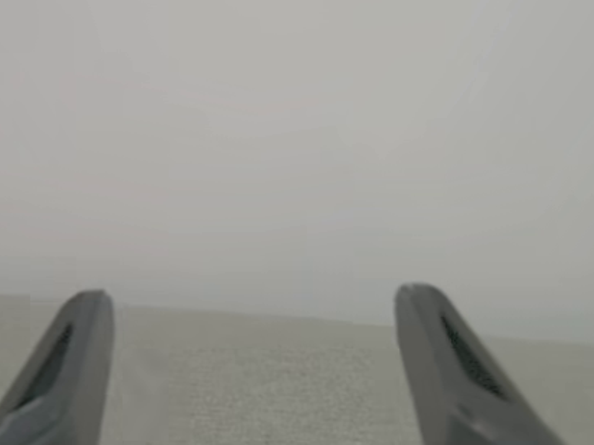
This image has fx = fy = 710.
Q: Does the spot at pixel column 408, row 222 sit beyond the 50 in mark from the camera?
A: no
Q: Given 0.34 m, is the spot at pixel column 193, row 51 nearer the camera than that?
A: no
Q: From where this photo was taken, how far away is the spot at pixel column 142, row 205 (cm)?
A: About 56.9 cm.
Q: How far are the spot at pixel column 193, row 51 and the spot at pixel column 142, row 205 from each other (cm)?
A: Close to 13.3 cm.
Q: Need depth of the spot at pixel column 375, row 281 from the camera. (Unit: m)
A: The depth is 0.625 m.
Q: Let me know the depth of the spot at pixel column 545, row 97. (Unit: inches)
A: Roughly 22.2 in from the viewpoint.
